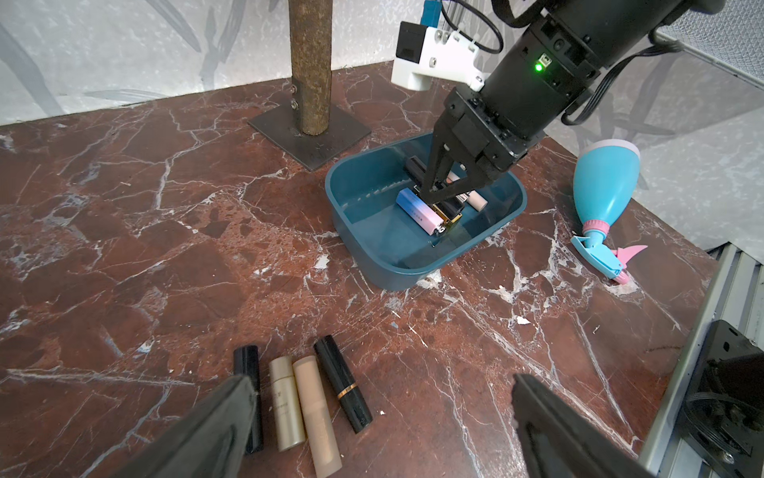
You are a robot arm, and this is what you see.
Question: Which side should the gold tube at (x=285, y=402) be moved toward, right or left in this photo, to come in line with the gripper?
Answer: Right

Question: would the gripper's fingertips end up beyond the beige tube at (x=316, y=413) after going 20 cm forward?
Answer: Yes

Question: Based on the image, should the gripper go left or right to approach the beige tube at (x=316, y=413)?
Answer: Left

